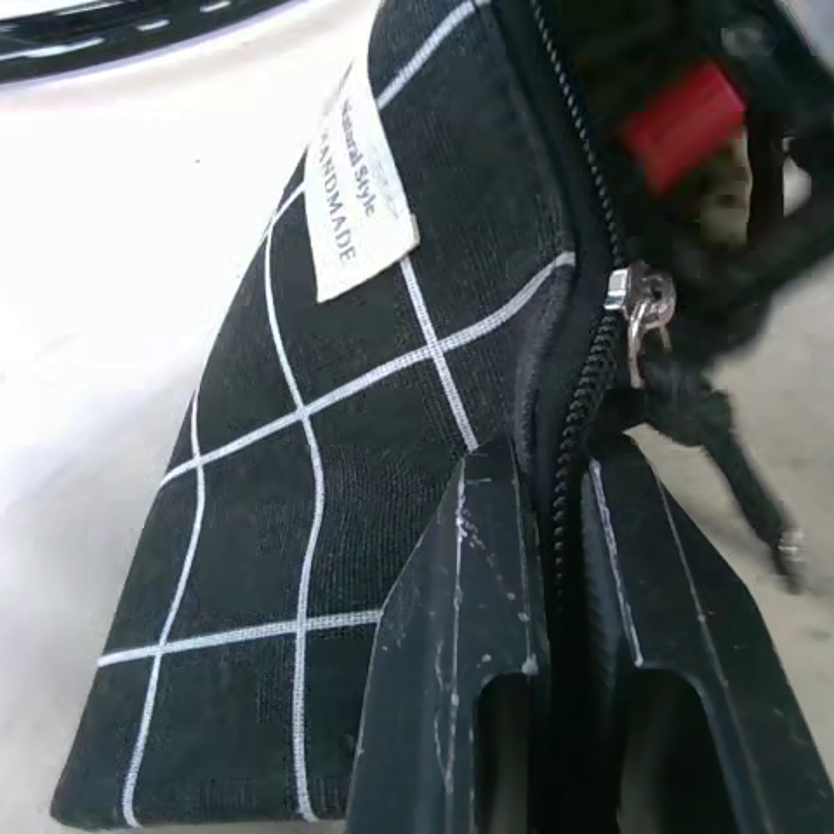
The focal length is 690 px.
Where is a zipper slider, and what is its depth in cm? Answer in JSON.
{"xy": [642, 294], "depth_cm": 9.2}
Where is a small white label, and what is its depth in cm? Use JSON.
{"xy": [364, 230], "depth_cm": 12.5}
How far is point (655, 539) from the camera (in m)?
0.068
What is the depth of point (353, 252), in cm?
12.6
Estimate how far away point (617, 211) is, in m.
0.096
